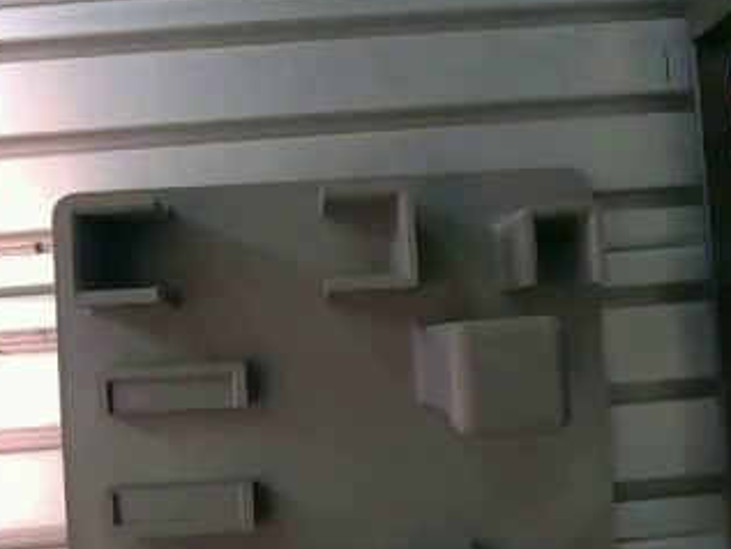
Prompt: What distance is there between the spot at (402,342) and the spot at (630,238) in mm?
Response: 105 mm

Prompt: From the viewpoint of this shot, is the spot at (630,238) under 200 mm away?
Response: Nope

Prompt: Tell me the distance from the viewpoint to the spot at (556,494). In mm, please.
Response: 367 mm

Prompt: If you measured straight from the spot at (42,379) to the spot at (556,494) with a ruler, what would you get in mm?
Response: 212 mm

Prompt: how far away is the spot at (287,444) from the spot at (669,118)
In mm, please.
Response: 206 mm

Prompt: Tell me the distance from the viewpoint to the spot at (287,444). In mm, please.
Response: 359 mm

Prompt: Let me know the depth of the spot at (42,379). In mm, please.
Response: 363 mm

